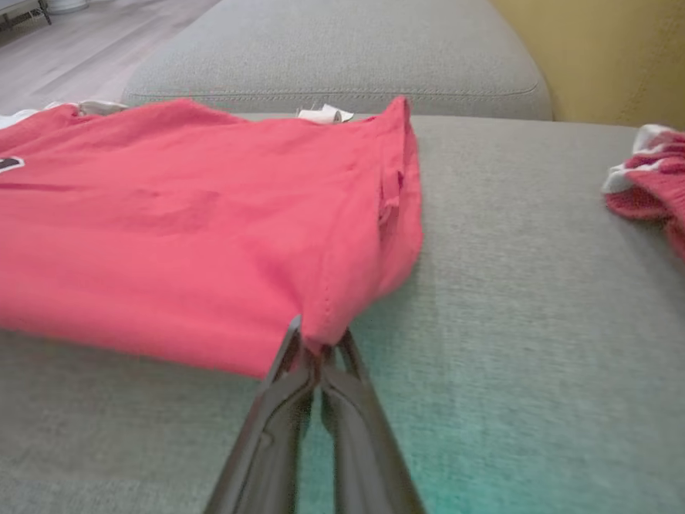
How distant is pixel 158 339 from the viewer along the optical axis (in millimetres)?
112

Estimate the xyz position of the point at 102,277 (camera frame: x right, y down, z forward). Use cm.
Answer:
(-8.4, 0.7, 12.7)

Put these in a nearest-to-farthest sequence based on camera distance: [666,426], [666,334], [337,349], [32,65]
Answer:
1. [337,349]
2. [666,426]
3. [666,334]
4. [32,65]

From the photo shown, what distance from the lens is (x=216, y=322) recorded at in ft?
0.390

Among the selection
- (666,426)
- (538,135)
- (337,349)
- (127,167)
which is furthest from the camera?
(538,135)

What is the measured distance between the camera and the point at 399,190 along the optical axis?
18.3cm

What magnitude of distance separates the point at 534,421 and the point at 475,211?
0.350 feet

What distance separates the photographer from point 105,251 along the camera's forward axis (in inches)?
5.42

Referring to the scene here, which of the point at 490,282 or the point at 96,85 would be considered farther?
the point at 96,85

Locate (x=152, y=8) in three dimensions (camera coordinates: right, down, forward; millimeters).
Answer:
(-1216, -1586, 2461)

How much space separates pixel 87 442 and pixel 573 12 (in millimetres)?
615

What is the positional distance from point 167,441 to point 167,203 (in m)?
0.103

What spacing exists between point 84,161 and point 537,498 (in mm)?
261

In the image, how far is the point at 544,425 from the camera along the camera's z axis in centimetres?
11.7

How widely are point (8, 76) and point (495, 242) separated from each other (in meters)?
2.285

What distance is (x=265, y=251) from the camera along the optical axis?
0.139 metres

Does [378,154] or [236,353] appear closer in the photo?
[236,353]

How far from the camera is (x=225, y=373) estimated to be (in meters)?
0.126

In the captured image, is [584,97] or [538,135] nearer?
[538,135]

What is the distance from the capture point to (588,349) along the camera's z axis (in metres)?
0.137

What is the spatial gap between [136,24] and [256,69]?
7.542 feet

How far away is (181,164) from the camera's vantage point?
8.37 inches

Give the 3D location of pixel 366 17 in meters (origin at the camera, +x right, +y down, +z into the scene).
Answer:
(0.031, -0.325, 0.550)
